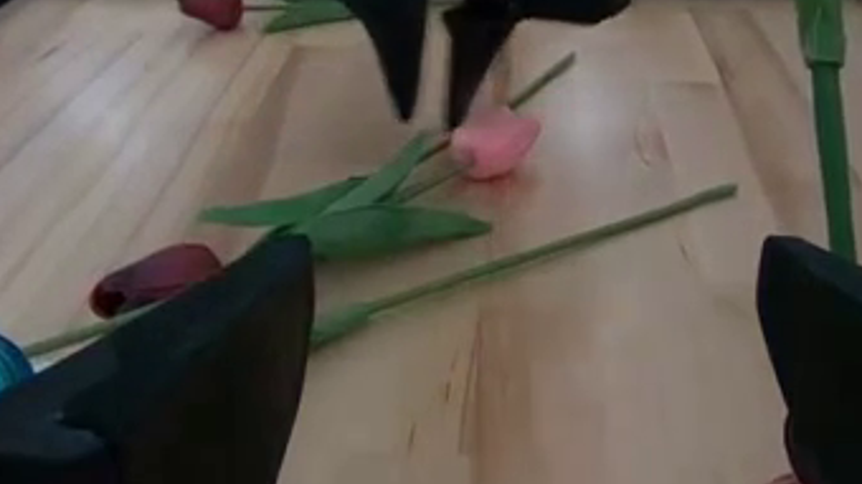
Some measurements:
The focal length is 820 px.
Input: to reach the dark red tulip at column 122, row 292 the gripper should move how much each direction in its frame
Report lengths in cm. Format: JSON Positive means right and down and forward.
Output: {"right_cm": -14.5, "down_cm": 10.7, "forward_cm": 17.5}
